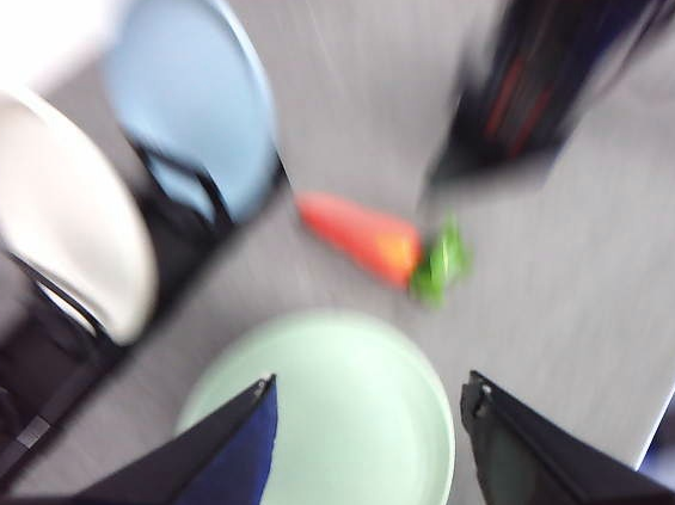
- the green plate located at <361, 472> vertical alignment error from the gripper's centerline, hand camera (mm; positive means up): -191
- forward distance from the gripper tips along the gripper's axis to the carrot located at <380, 241> (mm): 322
- fingertip-to-green plate located at <361, 472> lateral offset (mm; use signs: + is right): -8
- forward gripper travel left to the green plate located at <361, 472> (mm): 200
